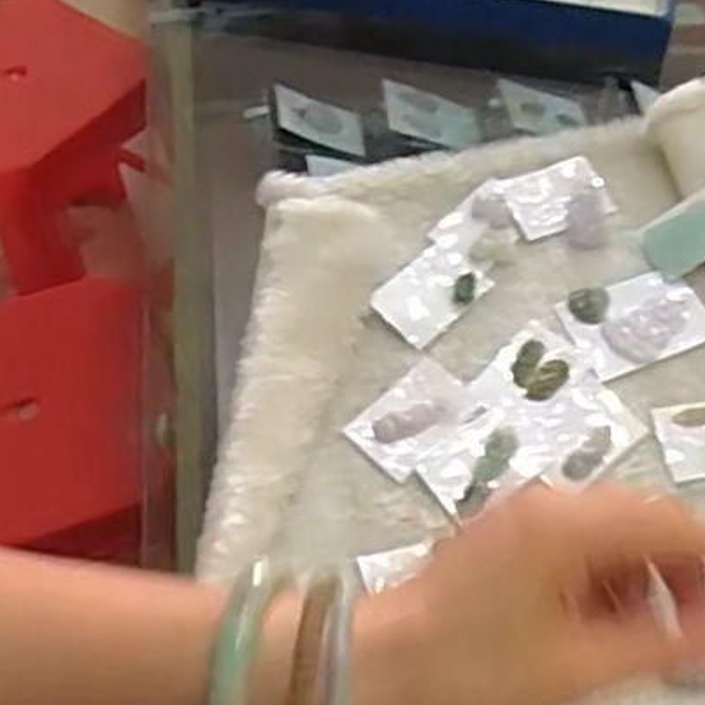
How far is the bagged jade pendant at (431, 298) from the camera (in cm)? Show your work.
Edges: (393, 331), (466, 257)
Real span ≈ 5.9 cm
Span in pixels = √((466 - 393)² + (331 - 257)²) = 104 px
Focal length ≈ 1080 px
Depth = focal length · real span / span in pixels = 1080 · 5.9 / 104 = 61.3 cm
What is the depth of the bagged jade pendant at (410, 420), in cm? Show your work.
Edges: (369, 460), (454, 376)
Real span ≈ 6.3 cm
Span in pixels = √((454 - 369)² + (460 - 376)²) = 120 px
Depth = focal length · real span / span in pixels = 1080 · 6.3 / 120 = 56.7 cm
